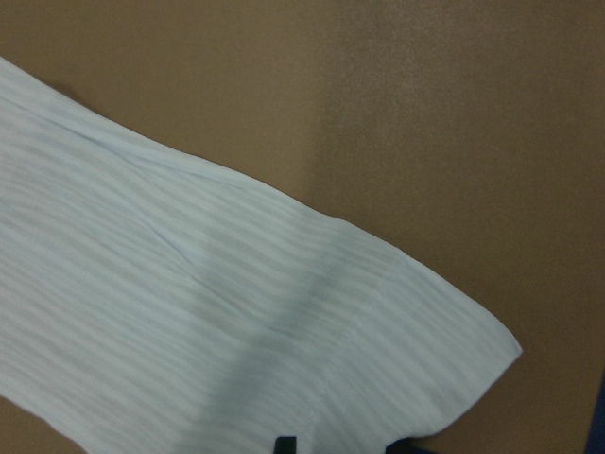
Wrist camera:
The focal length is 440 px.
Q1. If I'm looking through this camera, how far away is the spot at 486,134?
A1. The spot at 486,134 has a depth from the camera of 16.6 centimetres.

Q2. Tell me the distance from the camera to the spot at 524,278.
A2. The spot at 524,278 is at a depth of 16.3 centimetres.

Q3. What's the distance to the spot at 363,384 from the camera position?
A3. The spot at 363,384 has a depth from the camera of 16.2 centimetres.

